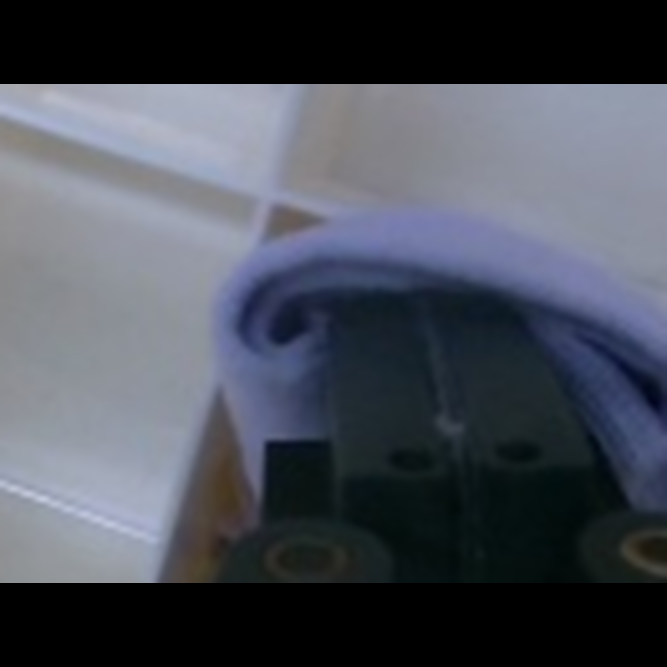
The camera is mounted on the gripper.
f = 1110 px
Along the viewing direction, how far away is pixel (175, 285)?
~15.6 cm
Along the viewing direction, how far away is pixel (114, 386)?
~15.9 cm
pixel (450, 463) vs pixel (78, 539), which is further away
Pixel (78, 539)
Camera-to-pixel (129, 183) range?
~15.4 cm
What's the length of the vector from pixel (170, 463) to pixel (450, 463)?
~8.7 cm
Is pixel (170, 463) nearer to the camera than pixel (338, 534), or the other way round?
Pixel (338, 534)
